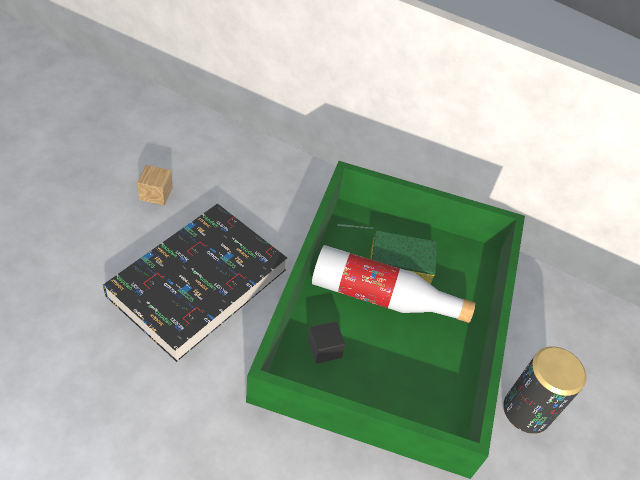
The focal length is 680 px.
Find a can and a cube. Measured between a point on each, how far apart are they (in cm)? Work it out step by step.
Can: pixel (544, 389), depth: about 81.2 cm
Cube: pixel (326, 342), depth: about 90.4 cm
Offset across the image: about 26.3 cm
Depth offset = 90.4 - 81.2 = 9.2 cm
Straight-line distance = sqrt(offset across the image^2 + depth offset^2) = sqrt(26.3^2 + 9.2^2) = 27.9 cm
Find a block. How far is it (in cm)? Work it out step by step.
Position in the image: (155, 185)
Opposite edges: (151, 202), (158, 167)
Apparent span = sqrt((158 - 151)^2 + (202 - 167)^2) = 36 px
True span: about 5.6 cm
Depth = focal length * true span / apparent span = 680 * 5.6 / 36 = 105.8 cm
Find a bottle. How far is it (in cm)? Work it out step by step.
Position in the image: (385, 285)
Opposite edges: (316, 263), (472, 313)
Apparent span = sqrt((472 - 316)^2 + (313 - 263)^2) = 164 px
True span: about 23.1 cm
Depth = focal length * true span / apparent span = 680 * 23.1 / 164 = 95.8 cm
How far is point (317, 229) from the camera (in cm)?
98.0
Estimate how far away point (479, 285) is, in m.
1.039
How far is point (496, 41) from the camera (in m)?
1.072
